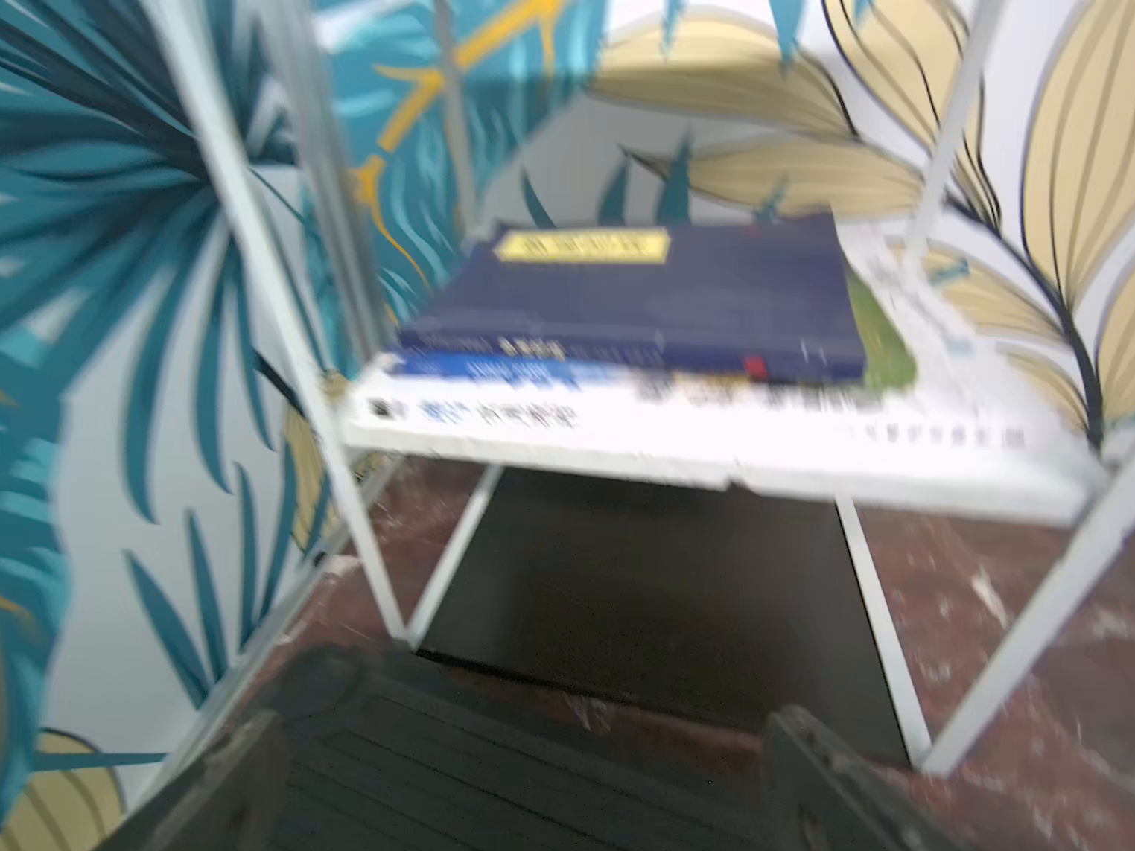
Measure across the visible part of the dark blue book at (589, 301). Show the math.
Actual span ≈ 17.9 cm
Edges: (430, 304), (848, 297)
Apparent span = √((848 − 430)² + (304 − 297)²) = 418 px
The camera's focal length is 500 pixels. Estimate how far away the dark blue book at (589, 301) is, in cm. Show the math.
Depth = focal length × actual span / apparent span = 500 × 17.9 / 418 = 21.4 cm
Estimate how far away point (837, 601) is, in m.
0.34
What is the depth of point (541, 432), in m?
0.20
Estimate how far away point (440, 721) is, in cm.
22.0
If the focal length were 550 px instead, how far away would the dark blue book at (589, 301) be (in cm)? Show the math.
Depth = focal length × actual span / apparent span = 550 × 17.9 / 418 = 23.6 cm
